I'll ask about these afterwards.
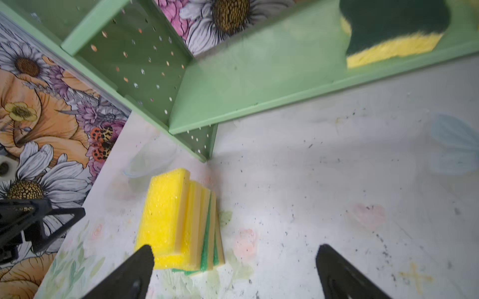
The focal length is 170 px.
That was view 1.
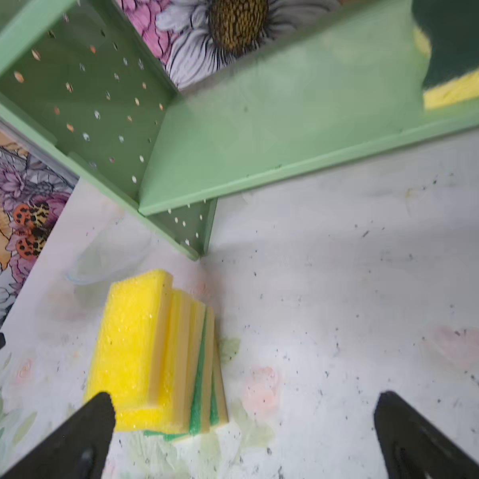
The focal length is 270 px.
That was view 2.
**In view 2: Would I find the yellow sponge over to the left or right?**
left

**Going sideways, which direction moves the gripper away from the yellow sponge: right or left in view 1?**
right

